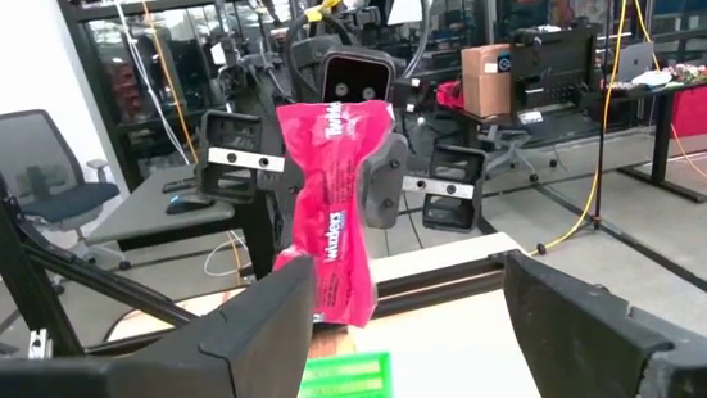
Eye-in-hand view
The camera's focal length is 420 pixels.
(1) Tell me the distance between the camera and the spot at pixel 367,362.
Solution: It's 0.52 metres away.
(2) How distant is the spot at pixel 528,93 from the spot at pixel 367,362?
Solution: Looks like 1.97 metres.
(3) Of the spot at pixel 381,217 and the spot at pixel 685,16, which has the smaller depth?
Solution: The spot at pixel 381,217 is nearer the lens.
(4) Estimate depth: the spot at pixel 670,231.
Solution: 2.28 metres or so.
